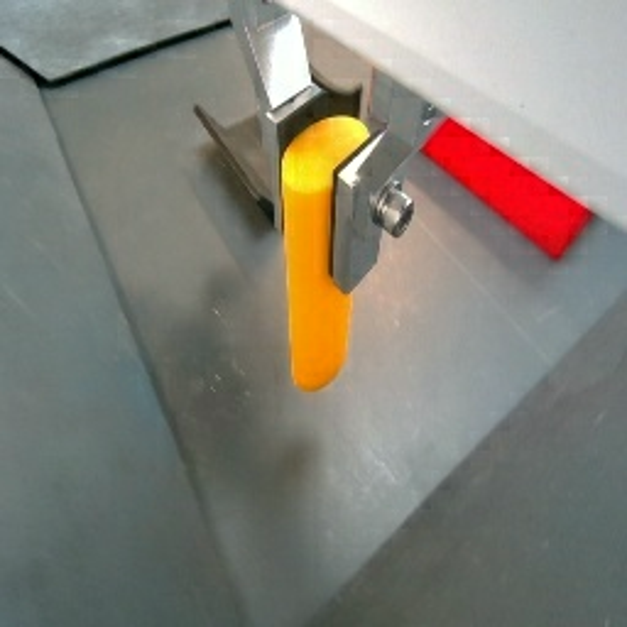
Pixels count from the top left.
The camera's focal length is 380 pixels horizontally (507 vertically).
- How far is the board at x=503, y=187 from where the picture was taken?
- 0.341 metres.
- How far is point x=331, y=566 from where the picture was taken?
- 0.219 metres.
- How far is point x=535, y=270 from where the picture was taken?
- 0.324 metres.
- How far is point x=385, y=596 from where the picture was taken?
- 0.189 metres.
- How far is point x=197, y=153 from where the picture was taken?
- 0.389 metres.
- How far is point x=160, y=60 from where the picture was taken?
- 0.474 metres.
